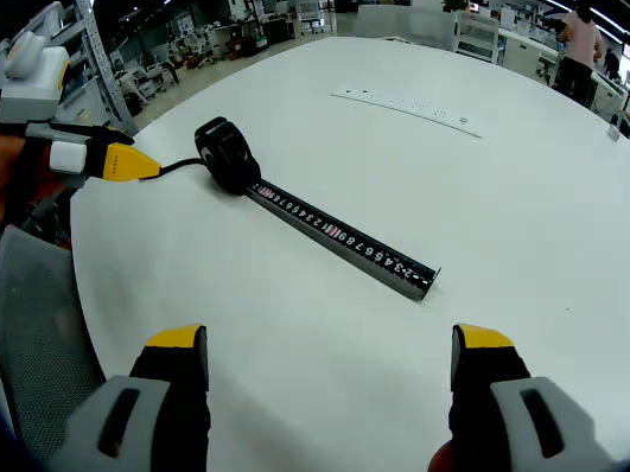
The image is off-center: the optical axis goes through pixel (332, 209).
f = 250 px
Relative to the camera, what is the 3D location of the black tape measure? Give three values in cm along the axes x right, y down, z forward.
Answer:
[-12.4, -7.6, 25.6]
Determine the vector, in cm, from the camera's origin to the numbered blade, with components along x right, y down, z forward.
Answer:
[4.4, 4.4, 20.7]
